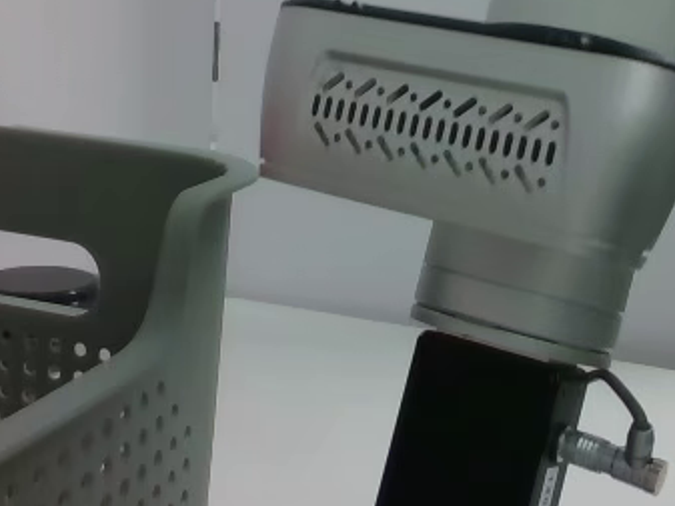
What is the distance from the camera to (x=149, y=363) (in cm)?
31.0

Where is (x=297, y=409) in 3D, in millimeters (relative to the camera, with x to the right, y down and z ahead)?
(-23, 89, 703)

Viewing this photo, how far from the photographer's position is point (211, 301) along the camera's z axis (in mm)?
359

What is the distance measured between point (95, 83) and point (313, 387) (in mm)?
230

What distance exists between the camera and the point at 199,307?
0.344m

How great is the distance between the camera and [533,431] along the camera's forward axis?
0.994 feet

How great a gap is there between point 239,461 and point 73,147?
26.2 cm

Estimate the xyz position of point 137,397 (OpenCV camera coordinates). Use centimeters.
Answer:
(-5.1, 3.7, 32.0)

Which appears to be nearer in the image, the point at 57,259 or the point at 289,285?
the point at 57,259

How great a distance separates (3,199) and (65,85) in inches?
12.20

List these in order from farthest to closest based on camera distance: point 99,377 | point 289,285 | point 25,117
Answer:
point 289,285 → point 25,117 → point 99,377

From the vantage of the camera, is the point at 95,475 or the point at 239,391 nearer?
the point at 95,475

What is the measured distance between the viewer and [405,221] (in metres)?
0.879

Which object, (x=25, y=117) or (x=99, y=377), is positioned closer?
(x=99, y=377)

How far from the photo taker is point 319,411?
0.701m

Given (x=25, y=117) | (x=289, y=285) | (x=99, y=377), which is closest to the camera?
(x=99, y=377)

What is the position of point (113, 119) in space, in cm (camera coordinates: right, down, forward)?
(-14.2, -8.5, 78.0)

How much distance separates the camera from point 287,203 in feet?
2.958

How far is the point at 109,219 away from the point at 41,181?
0.098 feet

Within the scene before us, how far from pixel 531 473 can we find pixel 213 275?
10.9 centimetres

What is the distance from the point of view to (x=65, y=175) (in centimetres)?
41.7

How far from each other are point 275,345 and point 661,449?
26.4cm

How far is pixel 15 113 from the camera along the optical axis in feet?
2.240
